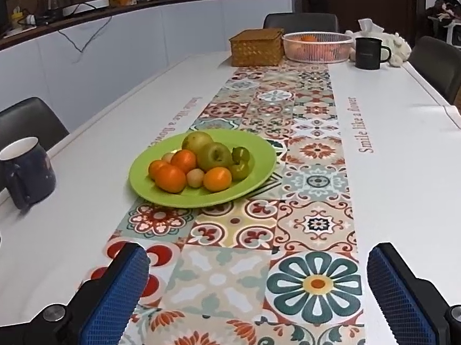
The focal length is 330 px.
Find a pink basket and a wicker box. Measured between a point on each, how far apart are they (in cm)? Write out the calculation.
Pink basket: at (331, 46), depth ≈ 104.1 cm
Wicker box: at (254, 46), depth ≈ 103.5 cm
Difference across the image ≈ 25.8 cm
Depth difference = 104.1 - 103.5 = 0.6 cm
Total distance = √(difference across the image² + depth difference²) = √(25.8² + 0.6²) = 25.8 cm
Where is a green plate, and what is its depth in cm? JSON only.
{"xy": [263, 154], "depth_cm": 49.7}
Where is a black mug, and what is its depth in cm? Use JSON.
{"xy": [30, 178], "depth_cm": 41.4}
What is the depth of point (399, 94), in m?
0.77
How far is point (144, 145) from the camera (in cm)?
58.8
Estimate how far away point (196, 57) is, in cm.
129.1
